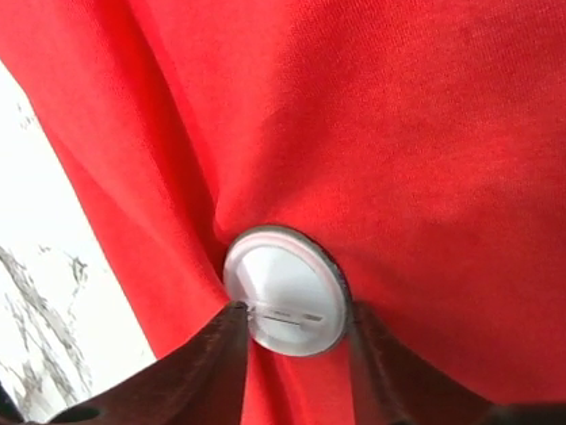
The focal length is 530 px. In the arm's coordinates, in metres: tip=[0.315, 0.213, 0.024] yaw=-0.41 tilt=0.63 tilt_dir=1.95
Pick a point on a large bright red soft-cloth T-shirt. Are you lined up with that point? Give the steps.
Large bright red soft-cloth T-shirt: pixel (494, 108)
Going straight down, the gripper lands at: (299, 311)
Offset right in the image ≈ 0.047 m
Offset up in the image ≈ 0.061 m
Image right, in the arm's axes = (cos(yaw), sin(yaw)) = (cos(-0.41), sin(-0.41)) = (0.917, -0.399)
Image up, in the arm's axes = (-sin(yaw), cos(yaw)) = (0.399, 0.917)
Move = offset right · image right + offset up · image up = 0.047 · (0.917, -0.399) + 0.061 · (0.399, 0.917) = (0.067, 0.037) m
Goal = tip + move = (0.315, 0.213) + (0.067, 0.037) = (0.382, 0.250) m
Distance to move = √(0.067² + 0.037²) = 0.077 m
Lined up (within 0.02 m)? 0.077 ≥ 0.02, so no
